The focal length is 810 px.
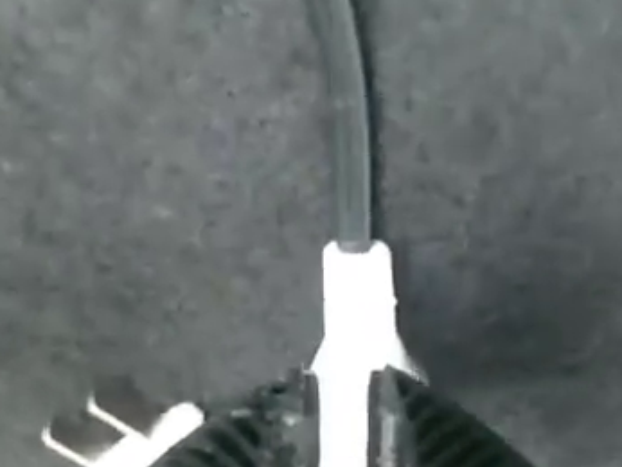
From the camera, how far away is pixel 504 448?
0.11 meters

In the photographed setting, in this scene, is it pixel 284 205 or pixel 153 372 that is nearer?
pixel 284 205

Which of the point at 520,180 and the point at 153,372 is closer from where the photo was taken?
the point at 520,180

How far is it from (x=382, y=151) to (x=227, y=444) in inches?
1.75

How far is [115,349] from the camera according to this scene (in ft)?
0.46

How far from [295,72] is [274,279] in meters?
0.03

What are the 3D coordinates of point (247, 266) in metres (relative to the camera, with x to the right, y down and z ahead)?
(-0.010, 0.005, 0.124)

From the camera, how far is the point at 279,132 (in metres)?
0.11

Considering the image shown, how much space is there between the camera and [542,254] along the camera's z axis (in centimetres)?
11.3

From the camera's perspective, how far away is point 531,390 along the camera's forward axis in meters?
0.13

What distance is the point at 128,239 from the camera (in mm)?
126

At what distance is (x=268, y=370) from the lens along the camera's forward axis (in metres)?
0.14

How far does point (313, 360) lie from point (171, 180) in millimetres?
35

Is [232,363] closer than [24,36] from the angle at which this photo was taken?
No

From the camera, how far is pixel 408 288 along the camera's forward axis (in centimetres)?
12.1

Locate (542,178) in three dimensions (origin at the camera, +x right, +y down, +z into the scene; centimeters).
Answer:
(3.0, -0.7, 10.6)
